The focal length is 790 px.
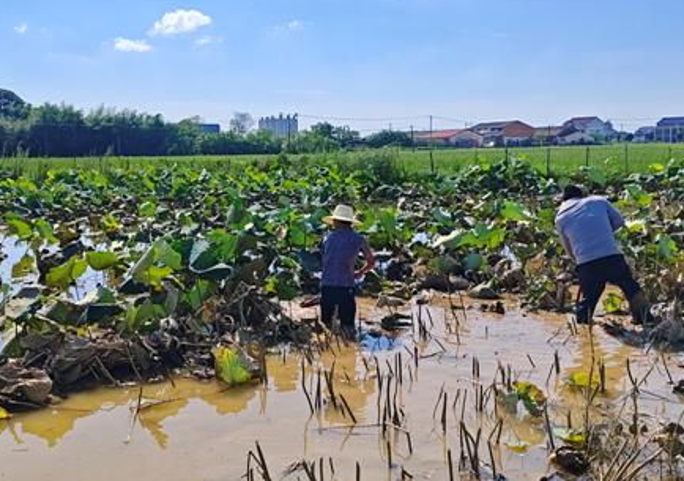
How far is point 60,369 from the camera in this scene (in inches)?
199

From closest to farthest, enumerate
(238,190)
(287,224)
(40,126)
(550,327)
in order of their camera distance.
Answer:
(550,327)
(287,224)
(238,190)
(40,126)

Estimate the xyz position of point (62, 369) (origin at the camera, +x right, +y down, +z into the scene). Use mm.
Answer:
(-1785, 823, 5068)

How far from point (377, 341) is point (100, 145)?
40.0 metres

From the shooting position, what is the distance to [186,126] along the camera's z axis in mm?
49235

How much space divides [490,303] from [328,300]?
1811 mm

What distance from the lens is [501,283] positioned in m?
8.05

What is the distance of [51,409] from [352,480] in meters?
2.10

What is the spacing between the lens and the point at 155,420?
4.61 meters

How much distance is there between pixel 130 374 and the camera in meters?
5.40

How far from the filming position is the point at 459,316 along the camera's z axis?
712 cm

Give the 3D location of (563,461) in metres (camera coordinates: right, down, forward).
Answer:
(1.04, 1.03, 3.72)

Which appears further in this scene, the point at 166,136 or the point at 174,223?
the point at 166,136

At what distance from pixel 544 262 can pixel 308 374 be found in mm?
3742

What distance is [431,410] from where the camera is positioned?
463cm

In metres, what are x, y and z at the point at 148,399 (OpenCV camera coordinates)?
(-1.21, 0.99, 4.96)

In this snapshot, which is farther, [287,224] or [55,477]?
[287,224]

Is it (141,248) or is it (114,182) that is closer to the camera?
(141,248)

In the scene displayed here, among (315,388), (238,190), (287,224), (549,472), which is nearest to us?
(549,472)

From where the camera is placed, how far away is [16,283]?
8.58 metres

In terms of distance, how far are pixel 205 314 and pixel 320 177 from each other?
12381 mm

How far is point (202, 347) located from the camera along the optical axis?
5.76m

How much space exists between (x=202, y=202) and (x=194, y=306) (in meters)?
9.33
